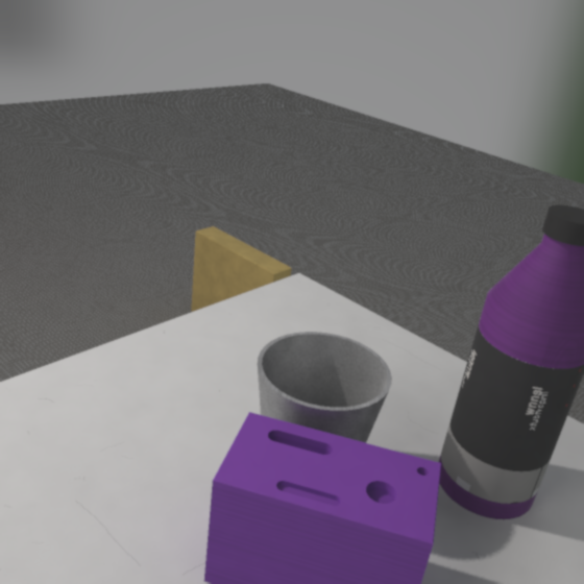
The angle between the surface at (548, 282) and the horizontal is 62°.
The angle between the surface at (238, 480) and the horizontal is 1°.
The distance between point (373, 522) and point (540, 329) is 14.8 cm.
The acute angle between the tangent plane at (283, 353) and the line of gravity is 9°.
